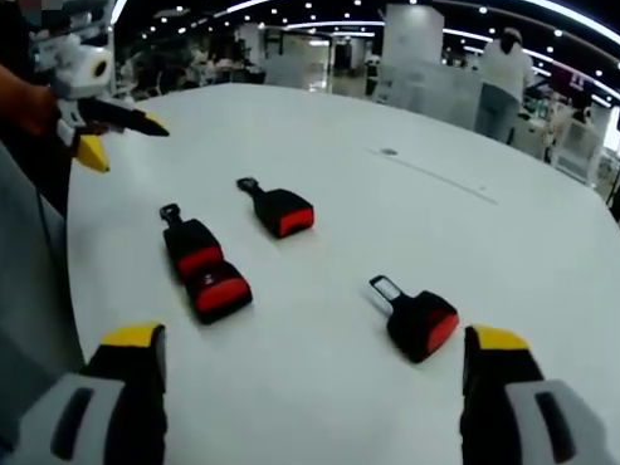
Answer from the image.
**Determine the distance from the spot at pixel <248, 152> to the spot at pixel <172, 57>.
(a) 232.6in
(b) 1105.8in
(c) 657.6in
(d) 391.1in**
a

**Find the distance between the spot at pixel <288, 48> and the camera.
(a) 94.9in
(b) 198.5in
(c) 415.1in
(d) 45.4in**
b

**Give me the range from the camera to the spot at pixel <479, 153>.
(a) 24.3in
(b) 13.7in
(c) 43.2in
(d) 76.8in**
a

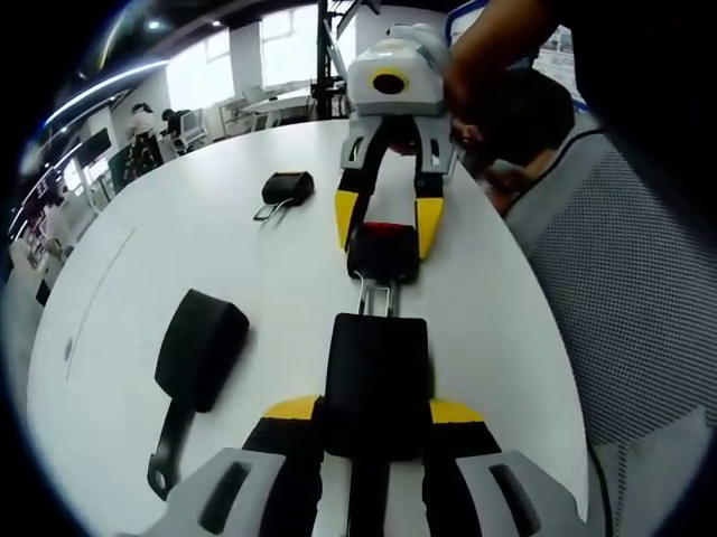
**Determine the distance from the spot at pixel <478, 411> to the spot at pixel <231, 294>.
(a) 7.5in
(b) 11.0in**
a

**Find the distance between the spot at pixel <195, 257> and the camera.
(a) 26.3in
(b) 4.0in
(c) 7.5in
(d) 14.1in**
c

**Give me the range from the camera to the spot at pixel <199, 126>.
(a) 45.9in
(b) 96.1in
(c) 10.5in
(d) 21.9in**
b

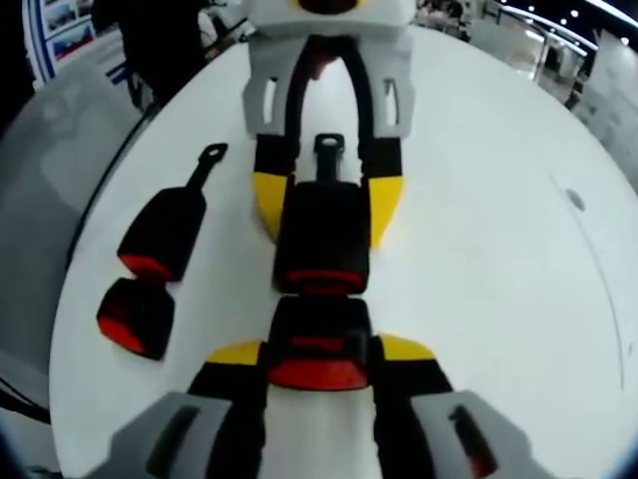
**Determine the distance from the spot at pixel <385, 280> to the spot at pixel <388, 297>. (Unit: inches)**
0.4in

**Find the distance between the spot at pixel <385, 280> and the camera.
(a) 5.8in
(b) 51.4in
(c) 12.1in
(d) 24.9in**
a

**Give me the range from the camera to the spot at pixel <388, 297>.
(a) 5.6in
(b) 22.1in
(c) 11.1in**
a

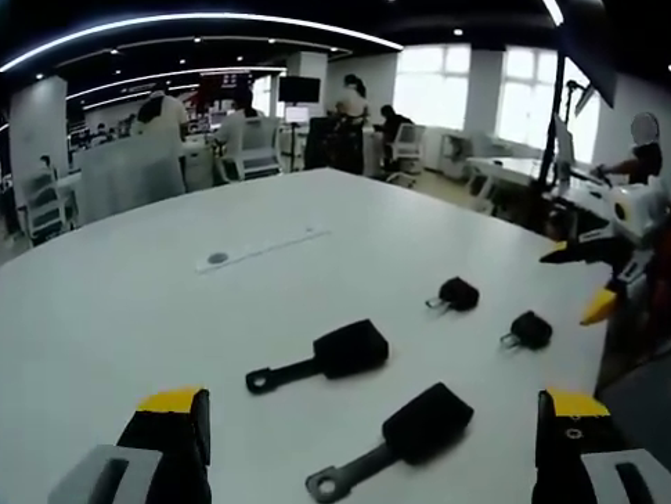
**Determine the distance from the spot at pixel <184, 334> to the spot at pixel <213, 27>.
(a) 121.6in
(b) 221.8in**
b

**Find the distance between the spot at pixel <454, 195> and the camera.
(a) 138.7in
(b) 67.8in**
a

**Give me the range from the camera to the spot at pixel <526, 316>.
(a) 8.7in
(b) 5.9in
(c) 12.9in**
c

